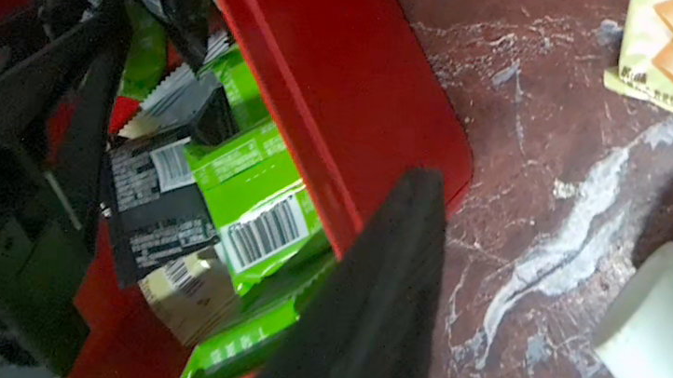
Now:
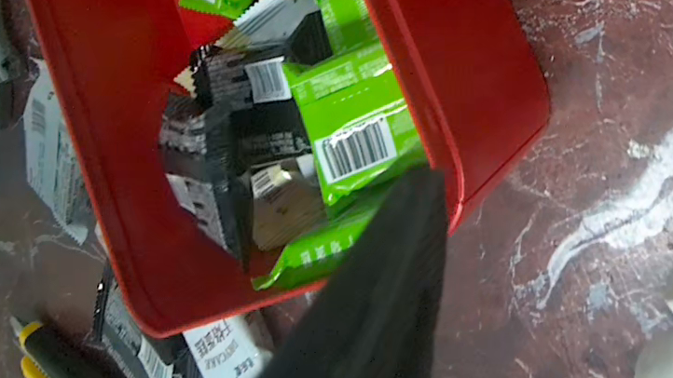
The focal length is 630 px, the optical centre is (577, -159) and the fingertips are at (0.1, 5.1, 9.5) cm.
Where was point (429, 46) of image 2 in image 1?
[330, 108]
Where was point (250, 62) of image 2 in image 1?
[155, 148]
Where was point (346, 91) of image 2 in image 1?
[251, 171]
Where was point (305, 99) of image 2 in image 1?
[208, 183]
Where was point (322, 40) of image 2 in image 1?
[228, 118]
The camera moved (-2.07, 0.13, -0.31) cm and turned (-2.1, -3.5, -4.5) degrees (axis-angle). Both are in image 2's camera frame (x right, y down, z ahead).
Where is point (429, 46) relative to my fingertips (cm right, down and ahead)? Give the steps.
Same point in image 1: (330, 108)
Lens distortion: small
With the camera's turn undone = (330, 108) rotated by (2.1, 3.5, 4.5) degrees = (358, 58)
Parallax in x = 358 - 429 = -71 px
Pixels from centre = 358 - 577 = -219 px
Depth = (focal length × move right - pixels from centre × move ahead) / parallax = (630 × (-2.07) - (-219) × (-0.31)) / (-71) = (-1304.1 - 67.89) / (-71) = -1371.99 / (-71) = 19.3 cm
Right of the camera ≈ -4.5 cm
Down from the camera ≈ 5.9 cm
From the fingertips = (right, down, depth) - fingertips = (-4.5, 5.9, 19.3) - (0.1, 5.1, 9.5) = (-4.6, 0.8, 9.8) cm
If I closed now, would that point be between the fingertips? no
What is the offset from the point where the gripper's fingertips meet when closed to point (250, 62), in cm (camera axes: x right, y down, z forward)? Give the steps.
Same point in image 1: (155, 148)
Lens distortion: small
With the camera's turn undone = (155, 148) rotated by (2.1, 3.5, 4.5) degrees = (194, 78)
Parallax in x = 194 - 250 = -56 px
Pixels from centre = 194 - 577 = -383 px
Depth = (focal length × move right - pixels from centre × move ahead) / parallax = (630 × (-2.07) - (-383) × (-0.31)) / (-56) = (-1304.1 - 118.73) / (-56) = -1422.83 / (-56) = 25.4 cm
Right of the camera ≈ -13.2 cm
Down from the camera ≈ 8.4 cm
From the fingertips = (right, down, depth) - fingertips = (-13.2, 8.4, 25.4) - (0.1, 5.1, 9.5) = (-13.3, 3.3, 15.9) cm
If I closed now, would that point be between the fingertips? no
